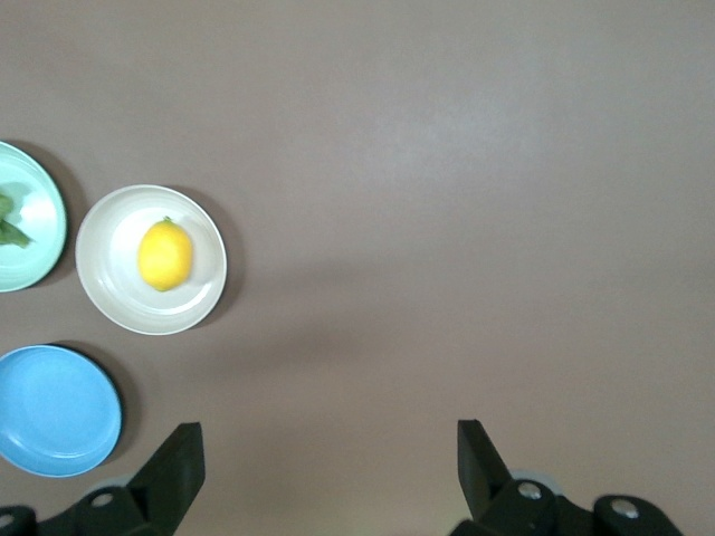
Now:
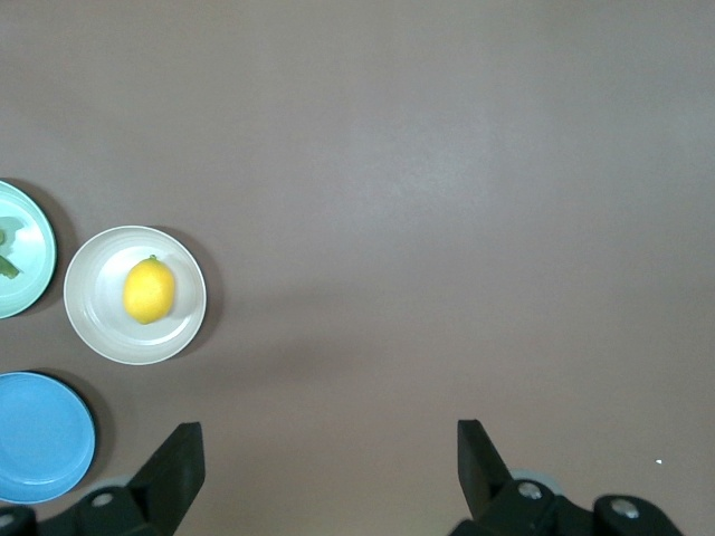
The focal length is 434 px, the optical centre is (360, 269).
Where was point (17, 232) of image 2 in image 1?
[24, 198]
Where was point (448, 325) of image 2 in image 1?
[492, 284]
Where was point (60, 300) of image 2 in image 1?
[74, 269]
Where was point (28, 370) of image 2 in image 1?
[49, 343]
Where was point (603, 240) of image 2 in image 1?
[672, 183]
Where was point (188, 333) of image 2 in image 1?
[208, 302]
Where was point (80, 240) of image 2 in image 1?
[90, 203]
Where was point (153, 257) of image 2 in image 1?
[168, 219]
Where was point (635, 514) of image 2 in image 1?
on the gripper
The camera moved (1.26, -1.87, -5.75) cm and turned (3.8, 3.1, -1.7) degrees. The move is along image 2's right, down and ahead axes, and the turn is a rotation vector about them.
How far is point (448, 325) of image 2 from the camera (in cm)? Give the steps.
Match in image 1: (492, 284)
Lens distortion: small
Corrected for the turn = (492, 284) rotated by (-3.8, -3.1, 1.7) degrees = (466, 316)
Shift in x = 466 - 448 = 18 px
Pixels from centre = 466 - 360 = 106 px
Depth = (focal length · move right - pixels from centre · move ahead) / shift = (434 · 1.26 - 106 · (-5.75)) / 18 = (546.84 - (-609.5)) / 18 = 1156.34 / 18 = 64.2 cm
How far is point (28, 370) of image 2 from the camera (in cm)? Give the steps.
Match in image 1: (49, 343)
Lens distortion: small
Corrected for the turn = (49, 343) rotated by (-3.8, -3.1, 1.7) degrees = (5, 367)
Shift in x = 5 - 28 = -23 px
Pixels from centre = 5 - 360 = -355 px
Depth = (focal length · move right - pixels from centre · move ahead) / shift = (434 · 1.26 - (-355) · (-5.75)) / (-23) = (546.84 - 2041.25) / (-23) = -1494.41 / (-23) = 65.0 cm
